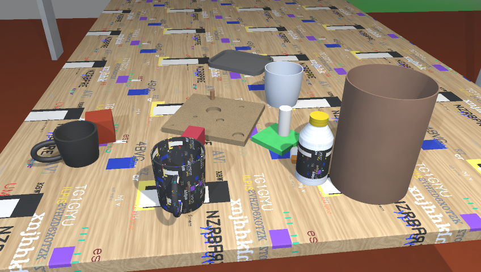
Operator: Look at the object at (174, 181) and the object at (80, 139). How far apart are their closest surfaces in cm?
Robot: 15 centimeters
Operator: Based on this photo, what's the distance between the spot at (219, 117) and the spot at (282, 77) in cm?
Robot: 16 centimeters
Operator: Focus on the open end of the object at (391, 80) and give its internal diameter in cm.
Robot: 13 centimeters
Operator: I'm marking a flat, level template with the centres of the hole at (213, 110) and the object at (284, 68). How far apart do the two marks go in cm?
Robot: 17 centimeters
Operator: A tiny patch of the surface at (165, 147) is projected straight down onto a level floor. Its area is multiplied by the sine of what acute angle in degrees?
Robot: 1°
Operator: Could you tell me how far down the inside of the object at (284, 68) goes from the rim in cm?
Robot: 8 centimeters
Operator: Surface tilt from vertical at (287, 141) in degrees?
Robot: 90°
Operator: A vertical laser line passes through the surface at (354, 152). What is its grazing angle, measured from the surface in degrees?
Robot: 0°
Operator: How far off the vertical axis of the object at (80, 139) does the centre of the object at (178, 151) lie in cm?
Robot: 23 centimeters
